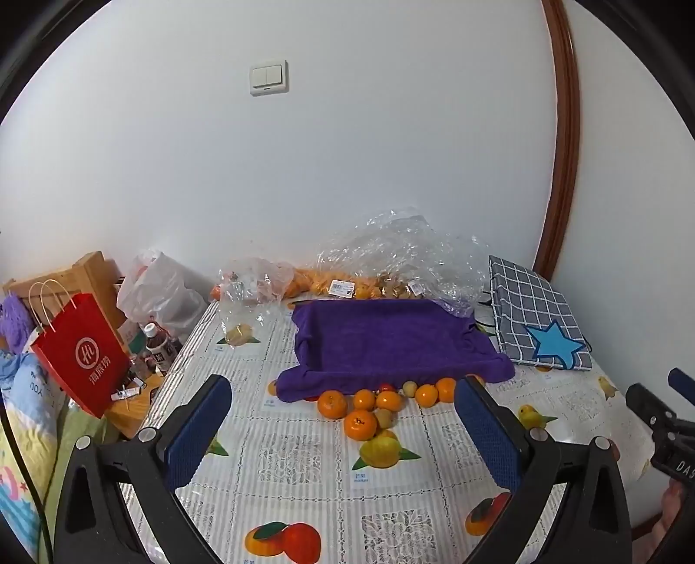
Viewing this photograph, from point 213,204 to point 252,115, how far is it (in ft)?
0.811

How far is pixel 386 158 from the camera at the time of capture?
21.88 inches

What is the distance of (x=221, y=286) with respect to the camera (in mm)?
537

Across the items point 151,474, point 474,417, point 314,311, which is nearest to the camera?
point 151,474

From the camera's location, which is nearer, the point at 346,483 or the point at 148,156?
the point at 346,483

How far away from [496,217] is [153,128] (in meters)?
0.969

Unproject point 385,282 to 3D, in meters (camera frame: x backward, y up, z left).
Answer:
(-0.633, 0.045, -0.101)

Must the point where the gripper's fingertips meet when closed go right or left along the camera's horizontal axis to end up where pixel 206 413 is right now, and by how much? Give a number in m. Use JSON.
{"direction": "left", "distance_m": 0.050}

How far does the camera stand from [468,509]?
0.216 metres

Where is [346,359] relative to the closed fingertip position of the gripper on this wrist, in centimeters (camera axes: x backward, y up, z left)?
(-31.5, -6.4, -0.7)

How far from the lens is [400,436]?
1.048ft

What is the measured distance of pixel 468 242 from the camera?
0.482 meters

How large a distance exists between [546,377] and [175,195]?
95.1 cm

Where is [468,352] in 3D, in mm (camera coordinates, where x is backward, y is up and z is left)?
(-450, -95, -230)

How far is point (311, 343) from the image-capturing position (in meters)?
0.451

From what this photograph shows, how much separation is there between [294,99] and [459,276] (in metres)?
0.547

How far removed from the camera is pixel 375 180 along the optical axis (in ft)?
1.927

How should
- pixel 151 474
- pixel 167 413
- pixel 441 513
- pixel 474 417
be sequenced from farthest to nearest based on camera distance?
pixel 167 413 → pixel 441 513 → pixel 474 417 → pixel 151 474

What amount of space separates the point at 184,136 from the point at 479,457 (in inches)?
34.29

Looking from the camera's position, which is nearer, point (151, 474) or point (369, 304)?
point (151, 474)

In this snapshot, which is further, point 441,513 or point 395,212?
point 395,212

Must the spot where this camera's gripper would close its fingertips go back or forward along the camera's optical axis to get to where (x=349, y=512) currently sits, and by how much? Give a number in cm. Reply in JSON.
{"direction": "forward", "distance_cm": 9.9}

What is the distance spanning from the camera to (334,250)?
0.652 metres

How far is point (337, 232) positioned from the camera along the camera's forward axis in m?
0.655

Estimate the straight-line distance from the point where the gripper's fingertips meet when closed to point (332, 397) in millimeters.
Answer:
235

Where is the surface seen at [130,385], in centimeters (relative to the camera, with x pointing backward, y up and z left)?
(-56.1, -24.2, 61.2)

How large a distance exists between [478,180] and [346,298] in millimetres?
461
